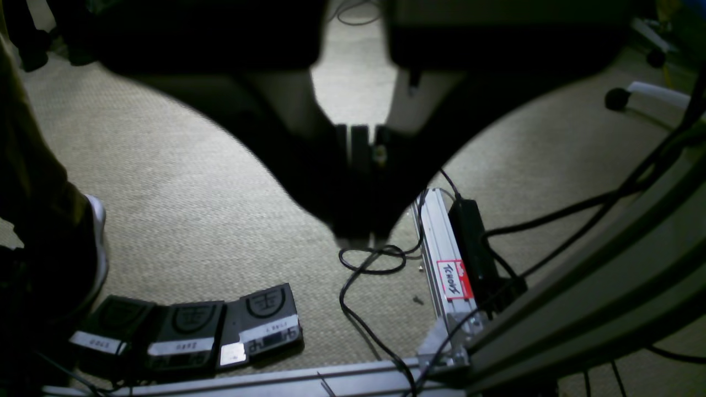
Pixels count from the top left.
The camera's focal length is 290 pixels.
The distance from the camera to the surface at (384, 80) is 110.0 centimeters.
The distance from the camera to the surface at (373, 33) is 133.3 centimeters.
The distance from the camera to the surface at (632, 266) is 17.2 centimeters.
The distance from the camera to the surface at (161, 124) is 89.3 centimeters.
